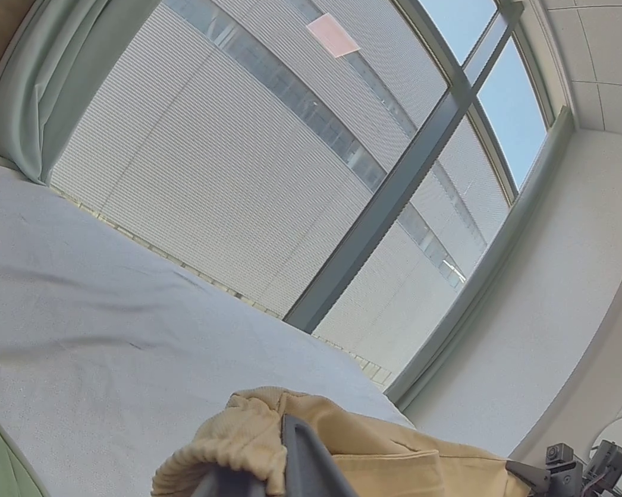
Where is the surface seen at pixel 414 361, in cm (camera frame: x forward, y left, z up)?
(191.8, -69.3, -73.1)

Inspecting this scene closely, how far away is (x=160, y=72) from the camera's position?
0.930 meters

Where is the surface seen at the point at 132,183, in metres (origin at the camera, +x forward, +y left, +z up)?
(1.008, 0.652, 0.246)

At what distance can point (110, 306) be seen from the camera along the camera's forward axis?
51.4 centimetres

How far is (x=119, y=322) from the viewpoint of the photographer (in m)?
0.494

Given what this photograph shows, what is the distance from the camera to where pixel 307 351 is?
3.971 feet

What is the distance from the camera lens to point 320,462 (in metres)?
0.065

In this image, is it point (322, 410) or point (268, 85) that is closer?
point (322, 410)

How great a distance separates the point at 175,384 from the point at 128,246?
58.6 centimetres

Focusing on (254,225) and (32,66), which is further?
(254,225)

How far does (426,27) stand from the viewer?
135.3 centimetres

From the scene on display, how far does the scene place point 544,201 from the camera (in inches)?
78.87

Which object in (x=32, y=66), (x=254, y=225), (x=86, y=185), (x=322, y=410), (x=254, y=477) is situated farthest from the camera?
(x=254, y=225)

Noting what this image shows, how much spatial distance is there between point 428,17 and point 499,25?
74.0 cm

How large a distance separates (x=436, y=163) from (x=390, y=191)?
0.360m

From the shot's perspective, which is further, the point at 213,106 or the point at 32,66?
the point at 213,106

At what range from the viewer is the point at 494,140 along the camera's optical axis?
180.5 centimetres

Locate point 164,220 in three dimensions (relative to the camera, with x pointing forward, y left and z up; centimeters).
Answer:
(111.7, 57.1, 11.3)

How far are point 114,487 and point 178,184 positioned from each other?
1.057 m

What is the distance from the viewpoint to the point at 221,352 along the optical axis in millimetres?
692

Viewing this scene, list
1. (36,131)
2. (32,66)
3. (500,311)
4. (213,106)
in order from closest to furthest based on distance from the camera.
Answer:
1. (32,66)
2. (36,131)
3. (213,106)
4. (500,311)

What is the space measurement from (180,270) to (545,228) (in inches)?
91.34

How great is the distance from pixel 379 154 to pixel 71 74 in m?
1.368
